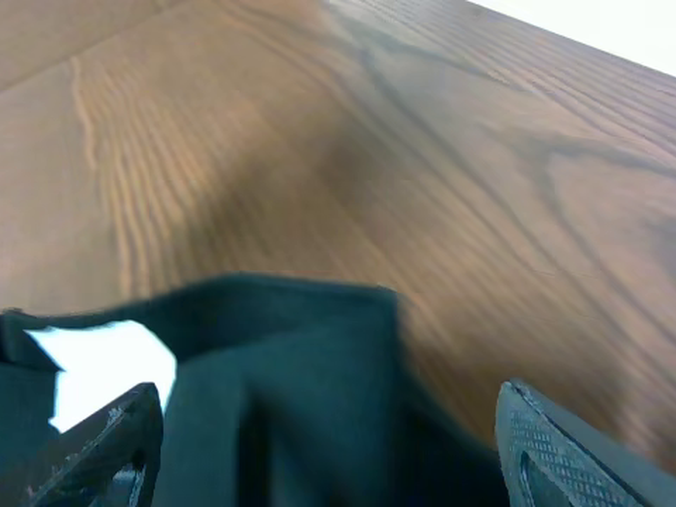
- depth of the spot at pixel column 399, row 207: 27 cm.
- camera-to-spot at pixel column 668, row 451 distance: 16 cm.
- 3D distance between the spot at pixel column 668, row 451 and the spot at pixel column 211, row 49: 48 cm.
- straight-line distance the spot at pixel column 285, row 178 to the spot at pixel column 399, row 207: 9 cm.
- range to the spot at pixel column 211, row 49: 47 cm.
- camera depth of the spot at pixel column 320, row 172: 31 cm.
